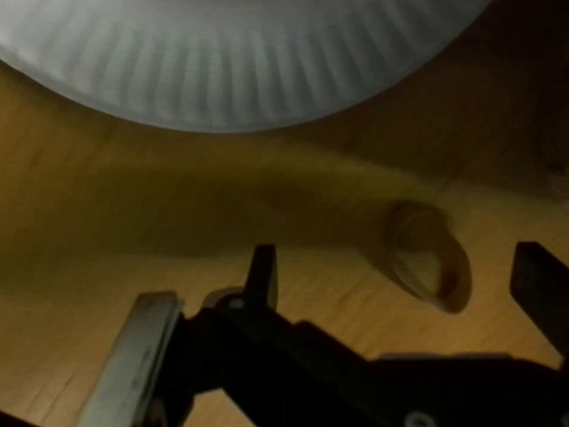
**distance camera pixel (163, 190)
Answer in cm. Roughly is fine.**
The depth at pixel (163, 190) is 18 centimeters.

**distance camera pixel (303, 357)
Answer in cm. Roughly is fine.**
The depth at pixel (303, 357) is 9 centimeters.

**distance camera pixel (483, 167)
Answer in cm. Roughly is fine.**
The depth at pixel (483, 167) is 17 centimeters.

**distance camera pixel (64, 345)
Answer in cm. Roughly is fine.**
The depth at pixel (64, 345) is 21 centimeters.

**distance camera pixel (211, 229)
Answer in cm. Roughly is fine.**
The depth at pixel (211, 229) is 19 centimeters.

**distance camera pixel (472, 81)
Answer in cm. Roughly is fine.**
The depth at pixel (472, 81) is 16 centimeters.

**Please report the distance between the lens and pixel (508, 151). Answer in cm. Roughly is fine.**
The distance between the lens and pixel (508, 151) is 17 centimeters.

